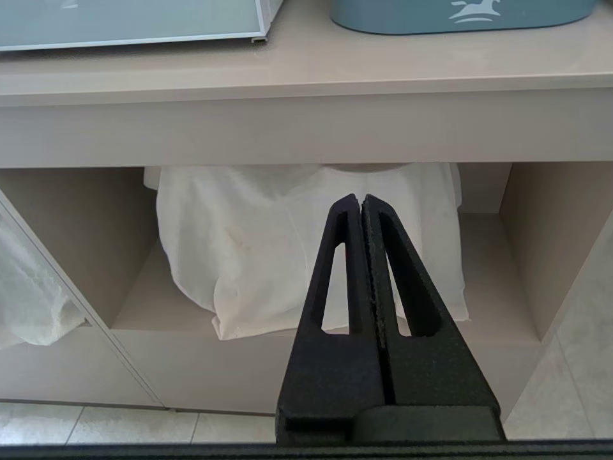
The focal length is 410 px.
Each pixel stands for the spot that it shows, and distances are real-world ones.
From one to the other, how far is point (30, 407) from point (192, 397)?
503 millimetres

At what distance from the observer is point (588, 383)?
41.64 inches

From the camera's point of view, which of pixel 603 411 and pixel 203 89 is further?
pixel 603 411

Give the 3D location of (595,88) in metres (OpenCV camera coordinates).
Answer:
(0.284, -0.139, 0.390)

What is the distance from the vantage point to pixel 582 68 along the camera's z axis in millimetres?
385

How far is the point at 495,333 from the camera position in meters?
0.742

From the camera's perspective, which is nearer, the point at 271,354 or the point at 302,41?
the point at 302,41

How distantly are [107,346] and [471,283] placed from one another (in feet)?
2.515

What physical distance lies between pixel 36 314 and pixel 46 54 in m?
0.551

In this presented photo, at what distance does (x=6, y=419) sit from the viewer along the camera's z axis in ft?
3.780

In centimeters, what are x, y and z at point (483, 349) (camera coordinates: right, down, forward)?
(32.8, 22.0, 74.7)

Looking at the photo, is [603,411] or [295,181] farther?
[603,411]

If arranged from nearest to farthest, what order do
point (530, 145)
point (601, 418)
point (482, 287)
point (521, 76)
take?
point (521, 76), point (530, 145), point (482, 287), point (601, 418)

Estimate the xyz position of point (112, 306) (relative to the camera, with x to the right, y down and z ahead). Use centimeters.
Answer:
(-38.8, 15.2, 84.2)

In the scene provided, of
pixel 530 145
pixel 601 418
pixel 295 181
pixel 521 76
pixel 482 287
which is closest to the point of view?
pixel 521 76

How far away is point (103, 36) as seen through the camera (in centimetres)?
50.2

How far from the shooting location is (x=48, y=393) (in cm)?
110.6

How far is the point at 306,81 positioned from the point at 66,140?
1.005ft

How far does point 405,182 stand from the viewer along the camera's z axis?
2.009 feet

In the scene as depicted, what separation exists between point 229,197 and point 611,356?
44.64 inches

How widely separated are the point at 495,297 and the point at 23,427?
1.244 metres

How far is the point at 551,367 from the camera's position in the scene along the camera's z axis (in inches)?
43.04

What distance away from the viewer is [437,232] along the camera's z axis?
687mm
